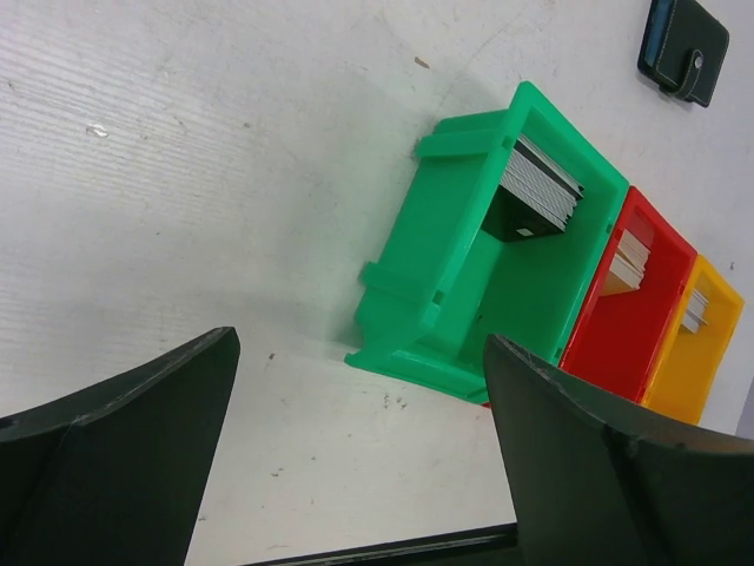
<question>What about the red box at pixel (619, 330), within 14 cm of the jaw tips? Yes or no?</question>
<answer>No.</answer>
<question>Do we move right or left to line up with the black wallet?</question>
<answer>Right.</answer>
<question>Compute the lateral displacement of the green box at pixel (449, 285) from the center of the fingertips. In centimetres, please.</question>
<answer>Right: 4.3 cm.</answer>
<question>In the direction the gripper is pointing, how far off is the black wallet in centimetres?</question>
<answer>34.9 cm.</answer>
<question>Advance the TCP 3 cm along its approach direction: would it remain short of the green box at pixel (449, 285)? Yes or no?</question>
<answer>Yes.</answer>
